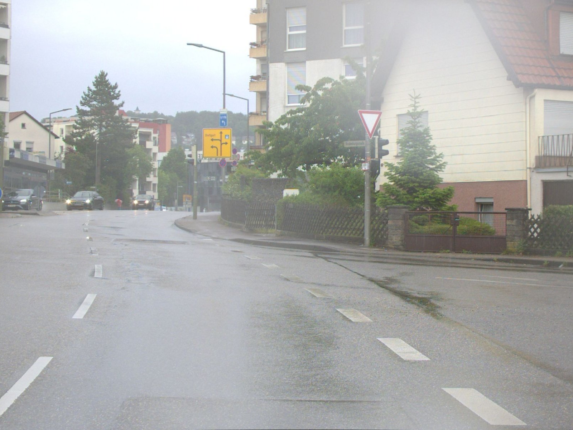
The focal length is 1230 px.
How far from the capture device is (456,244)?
30244 mm

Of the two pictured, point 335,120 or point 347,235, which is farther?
point 335,120

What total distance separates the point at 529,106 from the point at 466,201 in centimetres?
373

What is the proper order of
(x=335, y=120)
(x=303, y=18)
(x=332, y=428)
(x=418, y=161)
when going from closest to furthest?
(x=332, y=428) < (x=418, y=161) < (x=335, y=120) < (x=303, y=18)

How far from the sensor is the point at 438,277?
69.4 ft

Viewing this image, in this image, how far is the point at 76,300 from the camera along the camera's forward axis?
15.8m

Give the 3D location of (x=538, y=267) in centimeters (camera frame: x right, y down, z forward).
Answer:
(515, 107, 2503)

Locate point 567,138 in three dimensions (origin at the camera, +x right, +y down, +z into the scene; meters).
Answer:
(7.51, -2.05, 32.80)

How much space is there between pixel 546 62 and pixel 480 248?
20.5 feet

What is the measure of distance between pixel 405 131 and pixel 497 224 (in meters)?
7.17

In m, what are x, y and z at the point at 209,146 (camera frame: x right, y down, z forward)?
(-3.92, -3.45, 62.38)

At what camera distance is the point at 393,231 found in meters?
31.6

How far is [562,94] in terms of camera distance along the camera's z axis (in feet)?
107

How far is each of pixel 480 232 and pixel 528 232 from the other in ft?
9.97

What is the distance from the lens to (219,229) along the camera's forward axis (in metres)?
39.4

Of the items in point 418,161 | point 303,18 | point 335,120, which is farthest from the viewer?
point 303,18

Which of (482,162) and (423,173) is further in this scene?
(482,162)

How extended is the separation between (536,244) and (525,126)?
17.4 ft

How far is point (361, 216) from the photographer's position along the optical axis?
32.5 metres

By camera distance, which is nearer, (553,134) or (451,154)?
(553,134)

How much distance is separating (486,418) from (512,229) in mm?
25412

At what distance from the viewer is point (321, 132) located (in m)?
42.4

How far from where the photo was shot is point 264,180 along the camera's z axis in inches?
2094
